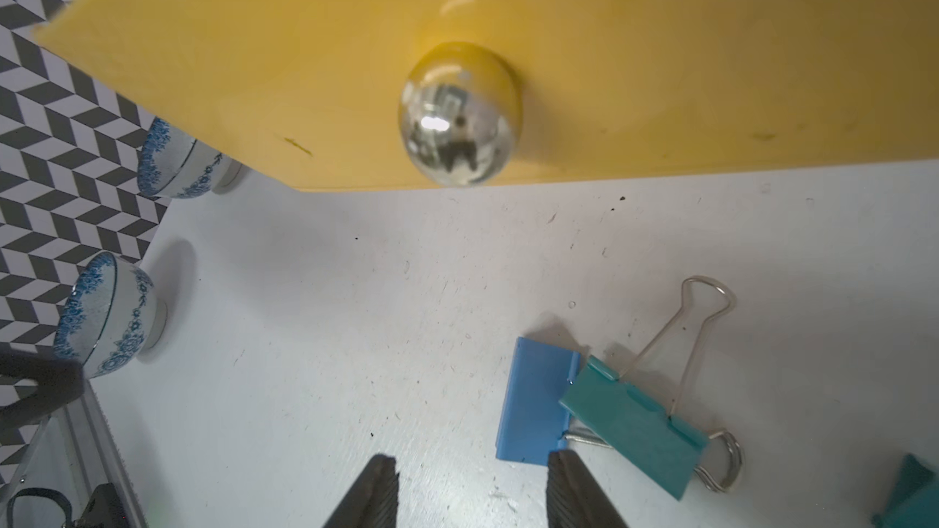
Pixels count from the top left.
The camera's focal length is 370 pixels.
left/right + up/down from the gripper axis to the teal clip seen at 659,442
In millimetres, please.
78 mm to the right; 33 mm down
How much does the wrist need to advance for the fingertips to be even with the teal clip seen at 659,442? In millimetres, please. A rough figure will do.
32 mm
